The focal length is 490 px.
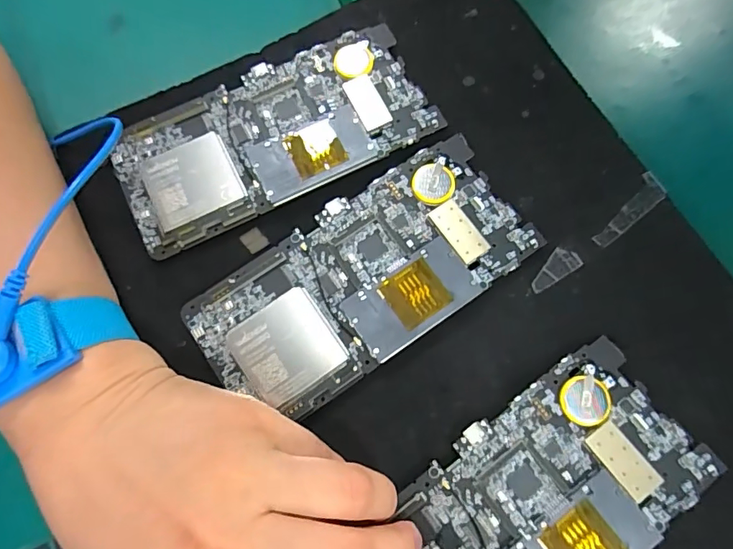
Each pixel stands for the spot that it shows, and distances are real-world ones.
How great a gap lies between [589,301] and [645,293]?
0.025 m

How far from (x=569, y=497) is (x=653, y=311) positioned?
89mm

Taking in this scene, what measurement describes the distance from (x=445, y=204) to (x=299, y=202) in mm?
70

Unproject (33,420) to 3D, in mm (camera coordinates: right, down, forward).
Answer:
(-114, 50, 168)

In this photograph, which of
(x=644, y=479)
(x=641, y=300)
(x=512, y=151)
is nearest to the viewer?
(x=644, y=479)

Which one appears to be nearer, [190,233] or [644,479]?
[644,479]

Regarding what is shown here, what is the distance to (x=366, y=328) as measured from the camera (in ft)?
0.709

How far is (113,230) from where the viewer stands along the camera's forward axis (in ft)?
0.765

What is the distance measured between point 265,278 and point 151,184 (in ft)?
0.243

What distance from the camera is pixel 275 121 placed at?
24.6cm

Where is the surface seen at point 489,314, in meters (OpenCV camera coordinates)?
(0.056, 0.018, 0.223)

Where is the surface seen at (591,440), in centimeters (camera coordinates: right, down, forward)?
(9.2, 6.8, 20.1)

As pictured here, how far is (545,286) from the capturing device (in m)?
0.228

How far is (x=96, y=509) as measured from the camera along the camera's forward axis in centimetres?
15.9

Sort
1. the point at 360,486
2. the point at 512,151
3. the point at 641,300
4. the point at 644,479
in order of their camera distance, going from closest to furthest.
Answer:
the point at 360,486
the point at 644,479
the point at 641,300
the point at 512,151

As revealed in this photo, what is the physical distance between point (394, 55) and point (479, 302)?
135 mm

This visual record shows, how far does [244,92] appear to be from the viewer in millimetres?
251

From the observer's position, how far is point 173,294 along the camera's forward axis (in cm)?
23.2

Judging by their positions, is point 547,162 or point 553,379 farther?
point 547,162

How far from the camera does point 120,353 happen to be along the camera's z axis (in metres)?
0.183

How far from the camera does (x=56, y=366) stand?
166 millimetres

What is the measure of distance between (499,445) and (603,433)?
42 mm

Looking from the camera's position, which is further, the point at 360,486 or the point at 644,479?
the point at 644,479
